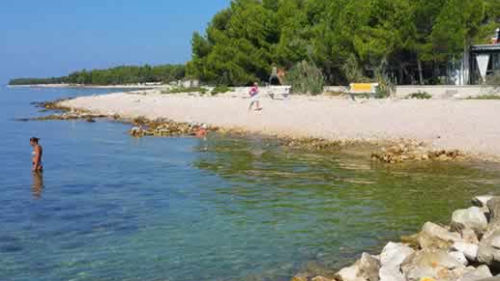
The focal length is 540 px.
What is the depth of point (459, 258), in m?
7.104
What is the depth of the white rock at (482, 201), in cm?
930.9
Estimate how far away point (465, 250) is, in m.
7.111
